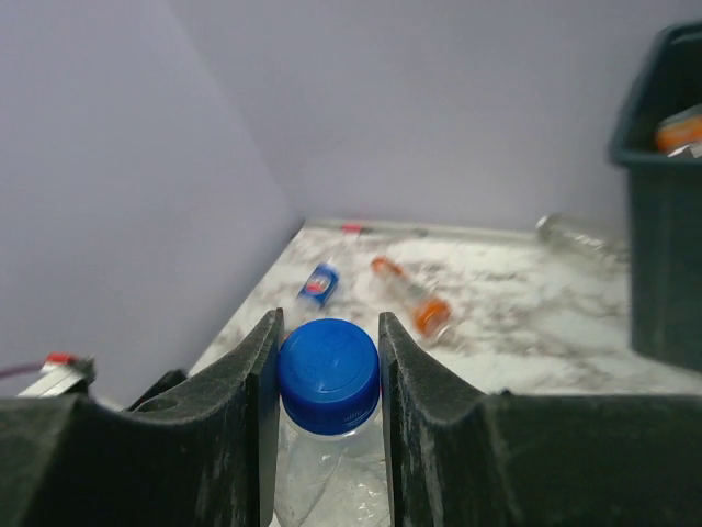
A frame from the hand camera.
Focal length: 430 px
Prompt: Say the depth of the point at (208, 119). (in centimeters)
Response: 91.1

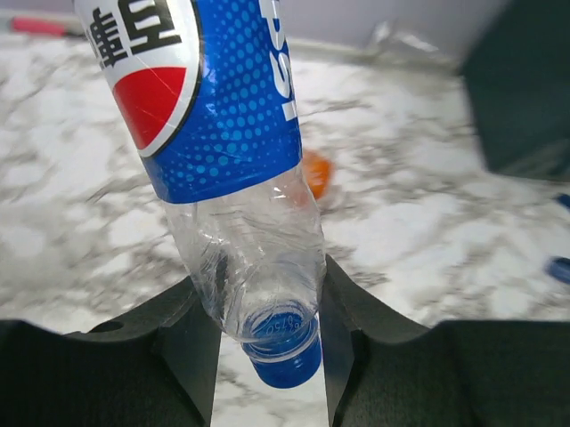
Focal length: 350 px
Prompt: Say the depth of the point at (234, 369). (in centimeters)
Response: 34.4

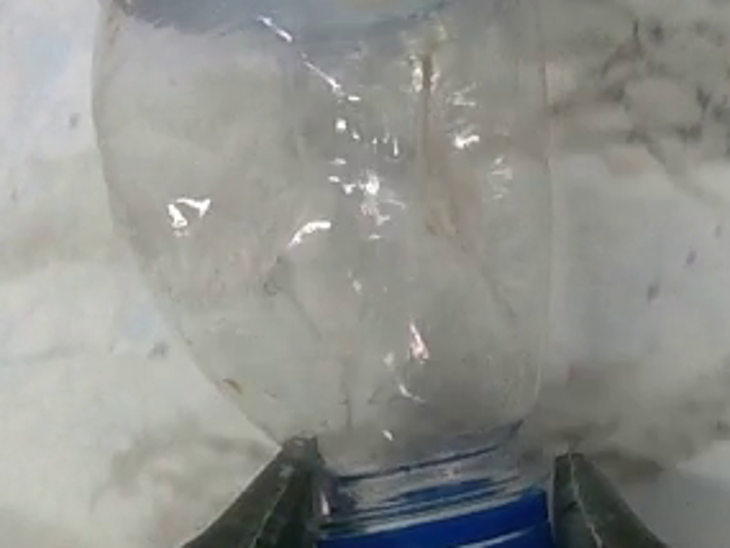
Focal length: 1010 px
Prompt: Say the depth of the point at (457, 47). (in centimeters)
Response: 12.2

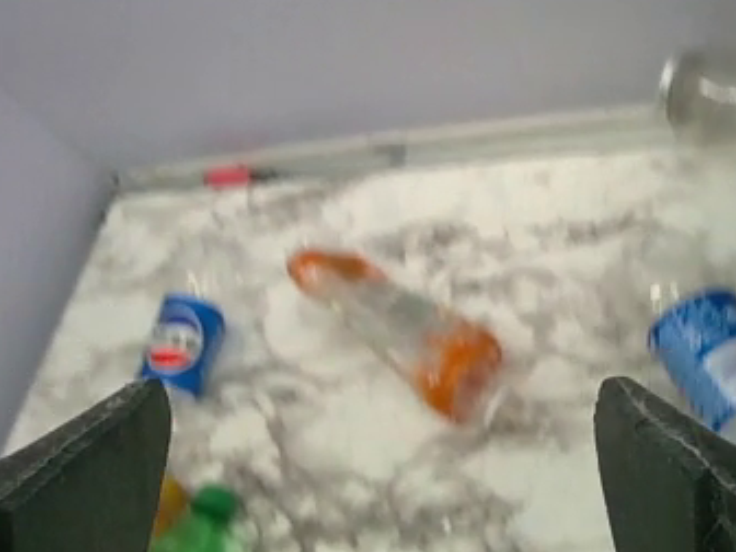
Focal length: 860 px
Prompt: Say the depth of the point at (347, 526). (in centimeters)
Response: 59.8

